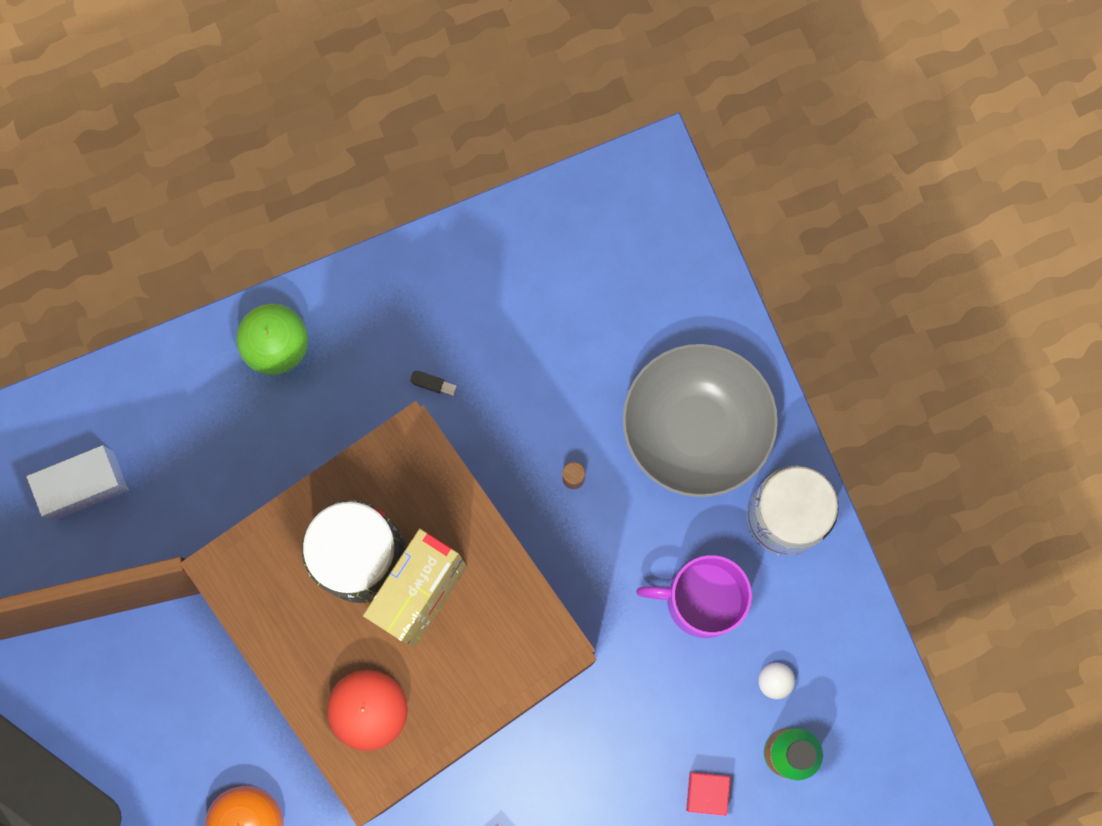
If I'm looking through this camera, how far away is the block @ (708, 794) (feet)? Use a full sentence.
The camera sees the block @ (708, 794) at a depth of 7 ft.

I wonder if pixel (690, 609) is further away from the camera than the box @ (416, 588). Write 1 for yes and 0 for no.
1

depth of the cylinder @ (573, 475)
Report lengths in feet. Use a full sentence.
Relative to the camera, the cylinder @ (573, 475) sits at a depth of 7 ft.

